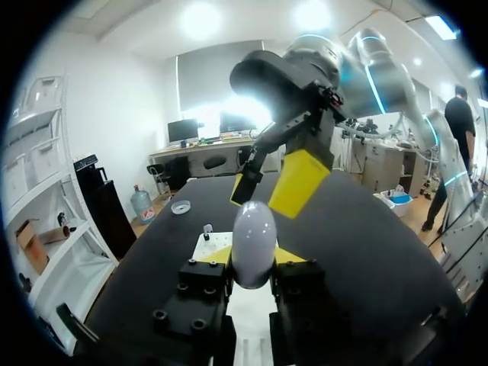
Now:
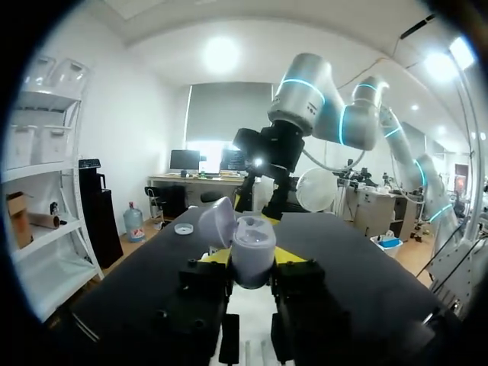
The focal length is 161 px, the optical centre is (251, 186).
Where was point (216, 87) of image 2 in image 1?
[203, 52]
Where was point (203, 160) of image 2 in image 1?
[201, 126]
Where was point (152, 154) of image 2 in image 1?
[149, 133]
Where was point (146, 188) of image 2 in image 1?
[149, 167]
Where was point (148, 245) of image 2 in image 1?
[148, 232]
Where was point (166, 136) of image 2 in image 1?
[160, 111]
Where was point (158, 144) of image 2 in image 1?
[154, 121]
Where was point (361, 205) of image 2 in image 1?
[368, 158]
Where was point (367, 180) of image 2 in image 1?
[373, 132]
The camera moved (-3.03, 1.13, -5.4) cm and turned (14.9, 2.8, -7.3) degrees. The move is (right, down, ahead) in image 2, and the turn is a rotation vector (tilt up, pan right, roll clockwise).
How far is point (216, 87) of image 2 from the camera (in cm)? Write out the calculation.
In image 1: (203, 52)
Lens distortion: too large to triangulate
Depth by eye ≈ 253.3 cm
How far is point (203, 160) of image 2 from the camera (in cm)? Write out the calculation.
In image 1: (201, 126)
Lens distortion: too large to triangulate
Depth by eye ≈ 248.5 cm
